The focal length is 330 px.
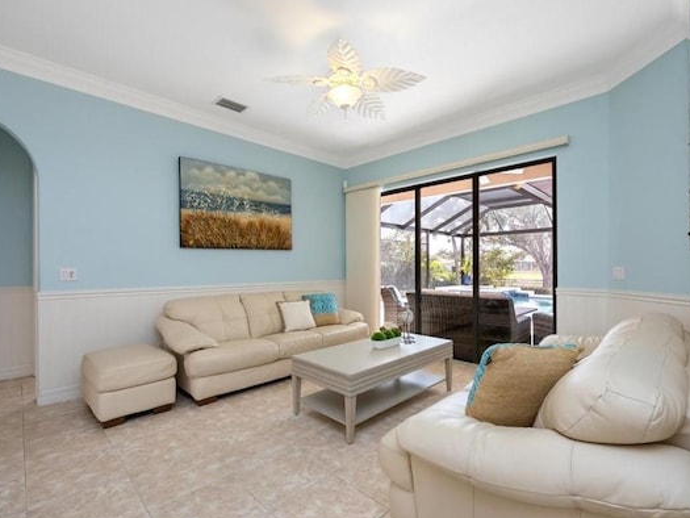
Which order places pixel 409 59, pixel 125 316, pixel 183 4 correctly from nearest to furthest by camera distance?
pixel 183 4 → pixel 409 59 → pixel 125 316

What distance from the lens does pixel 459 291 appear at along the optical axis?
4073mm

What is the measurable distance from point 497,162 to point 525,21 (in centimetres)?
155

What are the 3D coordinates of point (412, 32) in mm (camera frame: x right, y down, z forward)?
(482, -1615, 2421)

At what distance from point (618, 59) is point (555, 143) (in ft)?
2.41

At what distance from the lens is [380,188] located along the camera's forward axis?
4.86 meters

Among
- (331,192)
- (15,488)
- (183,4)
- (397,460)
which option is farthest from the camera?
(331,192)

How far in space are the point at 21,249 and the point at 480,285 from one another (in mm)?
5047

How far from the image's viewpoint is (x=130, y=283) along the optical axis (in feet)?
10.8

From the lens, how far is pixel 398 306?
15.7 feet

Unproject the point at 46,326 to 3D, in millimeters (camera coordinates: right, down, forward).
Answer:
(-2526, 579, 2837)

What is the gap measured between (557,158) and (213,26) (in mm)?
3212

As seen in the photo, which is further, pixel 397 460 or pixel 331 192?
pixel 331 192

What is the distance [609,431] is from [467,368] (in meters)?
3.03

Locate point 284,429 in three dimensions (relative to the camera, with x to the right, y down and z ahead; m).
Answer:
(-0.44, 1.24, 2.39)

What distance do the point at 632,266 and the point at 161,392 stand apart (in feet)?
13.1

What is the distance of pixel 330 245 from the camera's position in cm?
512

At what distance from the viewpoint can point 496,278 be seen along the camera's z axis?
381cm

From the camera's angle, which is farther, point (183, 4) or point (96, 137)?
point (96, 137)

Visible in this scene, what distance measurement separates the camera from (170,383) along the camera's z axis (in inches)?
106

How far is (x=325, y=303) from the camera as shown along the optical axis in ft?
13.8

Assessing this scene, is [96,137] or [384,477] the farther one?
[96,137]

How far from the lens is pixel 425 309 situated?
4.39 m
